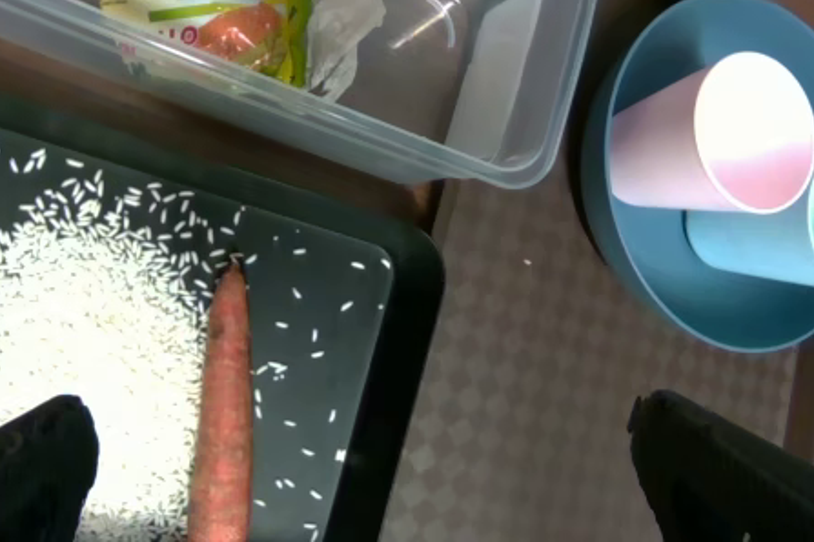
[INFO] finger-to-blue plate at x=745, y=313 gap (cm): 33.8
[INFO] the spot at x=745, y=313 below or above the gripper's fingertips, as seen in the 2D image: above
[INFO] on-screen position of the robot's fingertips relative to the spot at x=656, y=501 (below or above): above
